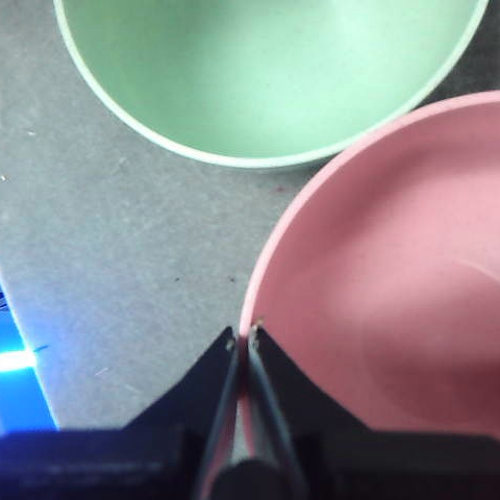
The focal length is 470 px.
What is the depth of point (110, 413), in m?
0.222
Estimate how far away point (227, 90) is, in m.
0.210
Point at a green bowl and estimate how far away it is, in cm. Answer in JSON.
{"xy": [252, 83], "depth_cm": 21.1}
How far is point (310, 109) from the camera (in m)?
0.205
